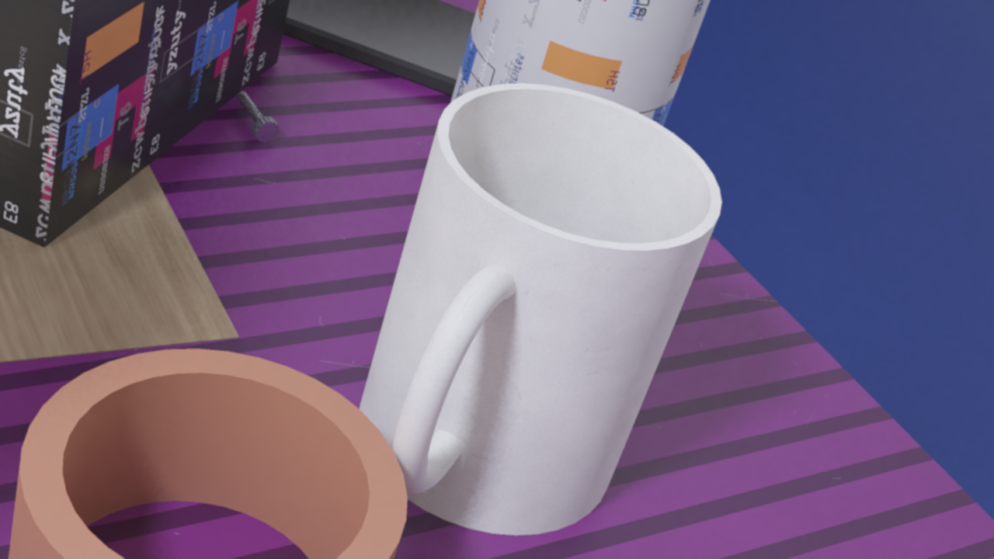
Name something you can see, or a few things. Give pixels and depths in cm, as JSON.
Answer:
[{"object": "mug", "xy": [542, 299], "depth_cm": 42.7}]

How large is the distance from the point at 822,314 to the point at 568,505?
182.0 centimetres

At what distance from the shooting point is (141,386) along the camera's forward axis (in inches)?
16.51

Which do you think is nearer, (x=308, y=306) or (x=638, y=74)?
(x=308, y=306)

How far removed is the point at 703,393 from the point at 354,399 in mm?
128

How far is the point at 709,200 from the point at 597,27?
0.14 m

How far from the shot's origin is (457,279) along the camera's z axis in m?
0.44

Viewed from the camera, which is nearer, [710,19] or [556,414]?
[556,414]

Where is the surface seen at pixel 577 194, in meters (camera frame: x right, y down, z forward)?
(0.025, -0.027, 0.499)

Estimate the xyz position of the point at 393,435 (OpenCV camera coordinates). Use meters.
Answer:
(-0.031, 0.046, 0.475)

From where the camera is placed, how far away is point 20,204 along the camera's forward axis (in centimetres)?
52.2

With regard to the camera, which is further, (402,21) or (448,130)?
(402,21)

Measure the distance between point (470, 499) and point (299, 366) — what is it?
81 millimetres

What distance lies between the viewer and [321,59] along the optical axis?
0.68 m

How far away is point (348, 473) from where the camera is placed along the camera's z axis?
42.3 centimetres

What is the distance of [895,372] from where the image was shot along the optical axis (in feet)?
7.14

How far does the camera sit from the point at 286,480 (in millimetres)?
444

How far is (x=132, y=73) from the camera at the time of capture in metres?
0.54
